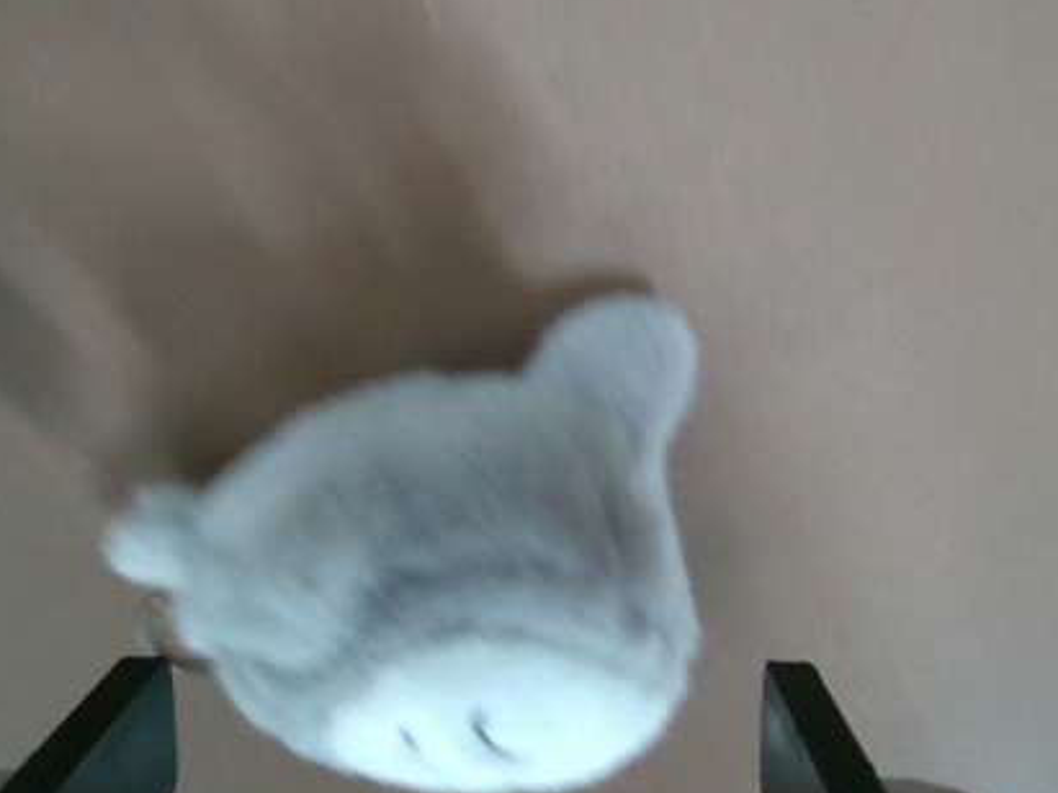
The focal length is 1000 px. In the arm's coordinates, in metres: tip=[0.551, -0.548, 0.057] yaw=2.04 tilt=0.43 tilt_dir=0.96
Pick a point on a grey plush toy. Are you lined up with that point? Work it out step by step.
Grey plush toy: at (428, 585)
Where the gripper would land: (453, 649)
Offset right in the picture ≈ -0.003 m
Offset up in the picture ≈ 0.009 m
Picture right, in the arm's axes = (cos(yaw), sin(yaw)) = (cos(2.04), sin(2.04)) = (-0.452, 0.892)
Picture up, in the arm's axes = (-sin(yaw), cos(yaw)) = (-0.892, -0.452)
Move = offset right · picture right + offset up · picture up = -0.003 · (-0.452, 0.892) + 0.009 · (-0.892, -0.452) = (-0.007, -0.007) m
Target = tip + move = (0.551, -0.548) + (-0.007, -0.007) = (0.544, -0.555) m
Distance to move = √((-0.007)² + (-0.007)²) = 0.010 m
Lined up (within 0.02 m)? 0.010 < 0.02, so yes
